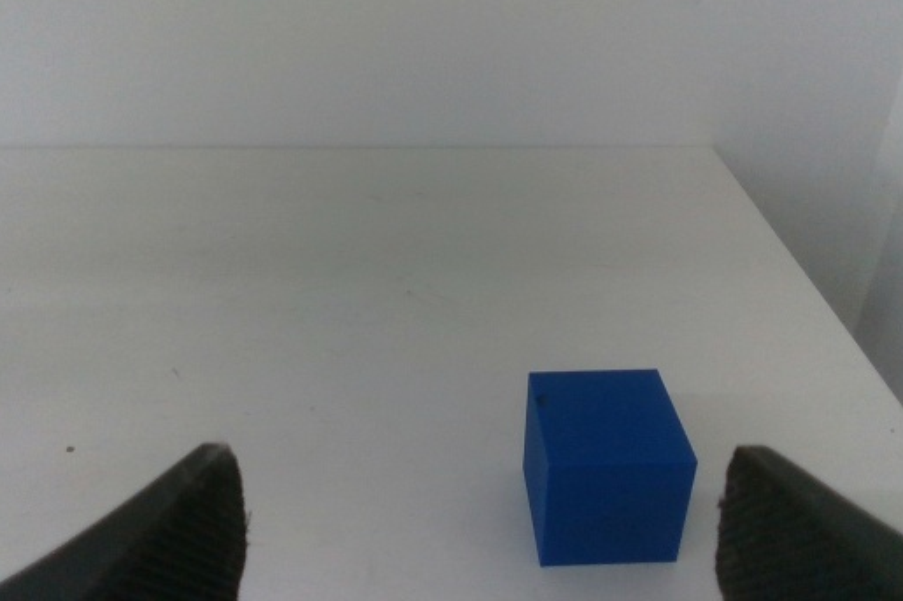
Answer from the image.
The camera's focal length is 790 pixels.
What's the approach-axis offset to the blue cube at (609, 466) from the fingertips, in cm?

12.1 centimeters ahead.

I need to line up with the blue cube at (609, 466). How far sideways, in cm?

Approximately 4.8 centimeters to the right.

